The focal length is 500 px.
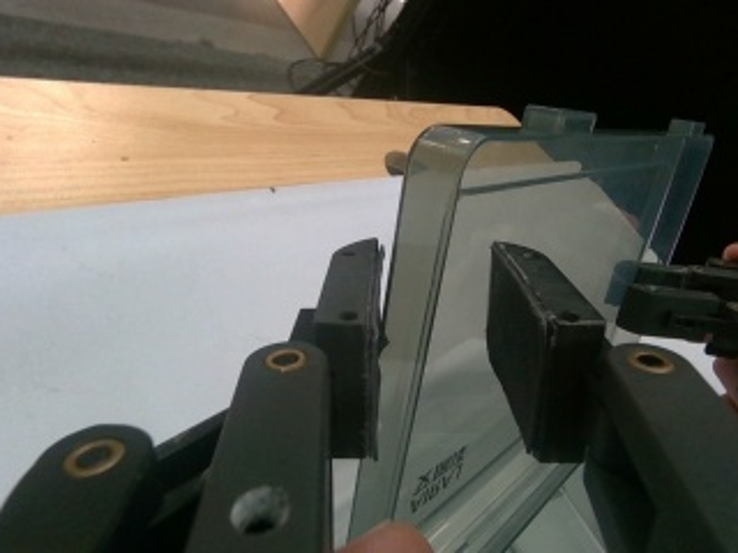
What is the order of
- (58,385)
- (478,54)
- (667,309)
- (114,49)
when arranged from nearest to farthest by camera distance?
(58,385) < (667,309) < (478,54) < (114,49)

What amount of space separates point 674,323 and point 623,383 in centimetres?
19.3

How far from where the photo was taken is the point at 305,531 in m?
0.047

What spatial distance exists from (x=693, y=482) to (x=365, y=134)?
1.230 feet

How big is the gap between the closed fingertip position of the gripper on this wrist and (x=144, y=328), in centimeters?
13.0

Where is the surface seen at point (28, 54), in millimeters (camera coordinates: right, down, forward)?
(-775, -508, 1160)

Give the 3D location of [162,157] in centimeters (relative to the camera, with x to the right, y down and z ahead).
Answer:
(-11.3, -6.5, 27.7)

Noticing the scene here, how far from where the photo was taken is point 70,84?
0.274 m

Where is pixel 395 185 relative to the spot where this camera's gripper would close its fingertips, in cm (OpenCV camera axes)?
(0.5, -6.4, 22.8)

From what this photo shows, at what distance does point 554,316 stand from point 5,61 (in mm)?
1413

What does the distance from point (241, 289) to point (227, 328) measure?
2.2cm

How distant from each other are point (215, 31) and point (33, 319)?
1.642 m

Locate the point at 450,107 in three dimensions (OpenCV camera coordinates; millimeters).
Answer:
(83, -171, 503)

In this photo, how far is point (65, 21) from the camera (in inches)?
50.12

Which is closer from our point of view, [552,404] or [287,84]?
[552,404]

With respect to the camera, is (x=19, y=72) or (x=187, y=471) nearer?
(x=187, y=471)

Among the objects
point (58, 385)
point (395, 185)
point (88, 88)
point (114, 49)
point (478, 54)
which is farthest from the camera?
point (114, 49)

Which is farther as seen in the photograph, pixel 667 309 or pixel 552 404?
pixel 667 309

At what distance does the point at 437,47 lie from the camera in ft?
3.950

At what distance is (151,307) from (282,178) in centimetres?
14.4

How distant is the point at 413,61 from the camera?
126.6 centimetres

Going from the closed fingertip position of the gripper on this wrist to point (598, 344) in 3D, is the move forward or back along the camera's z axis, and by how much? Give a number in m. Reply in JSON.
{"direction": "back", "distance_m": 0.038}

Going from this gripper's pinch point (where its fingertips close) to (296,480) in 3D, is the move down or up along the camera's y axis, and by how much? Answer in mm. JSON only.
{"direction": "down", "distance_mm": 19}

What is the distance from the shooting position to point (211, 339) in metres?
0.204

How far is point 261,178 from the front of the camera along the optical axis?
1.012 ft

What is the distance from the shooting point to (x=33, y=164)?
234mm

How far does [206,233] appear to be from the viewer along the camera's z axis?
0.234 metres
